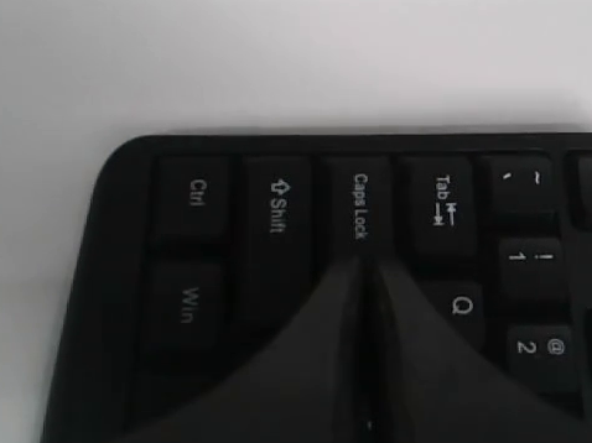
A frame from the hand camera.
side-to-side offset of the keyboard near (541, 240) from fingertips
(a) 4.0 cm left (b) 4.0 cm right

b

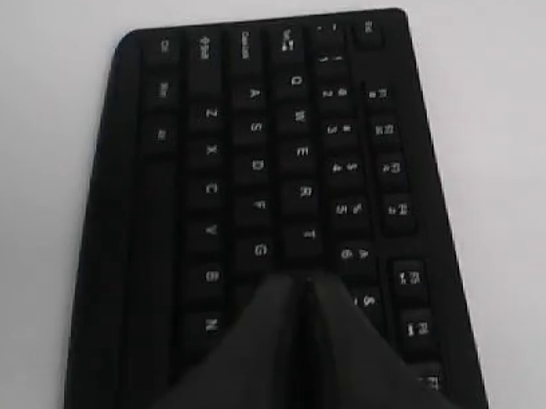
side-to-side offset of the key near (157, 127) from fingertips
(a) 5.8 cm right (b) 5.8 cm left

b

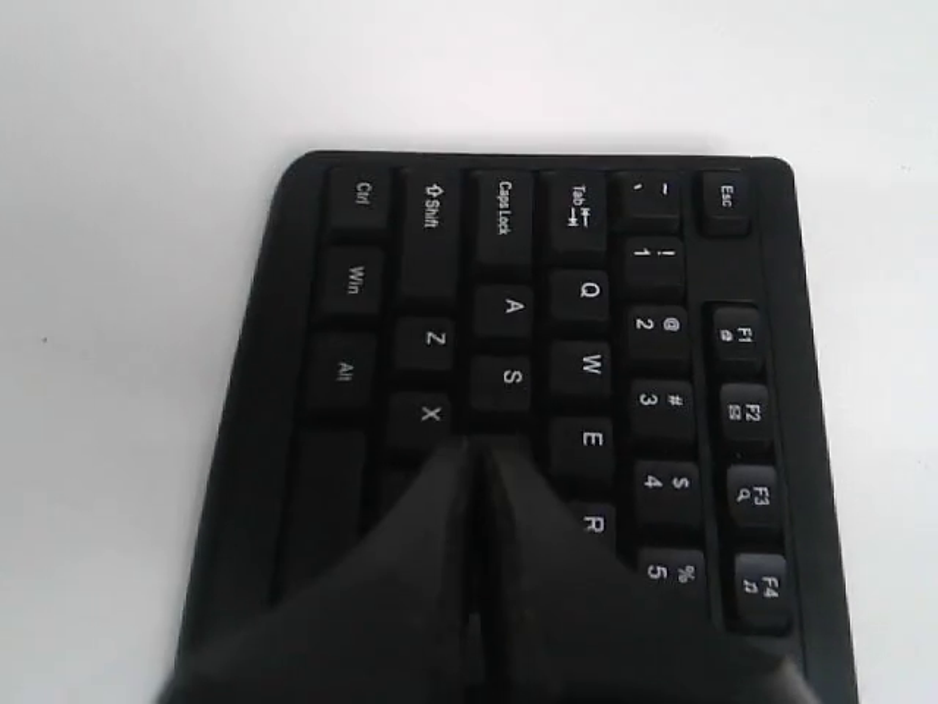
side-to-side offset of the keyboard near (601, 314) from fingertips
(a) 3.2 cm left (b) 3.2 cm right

b

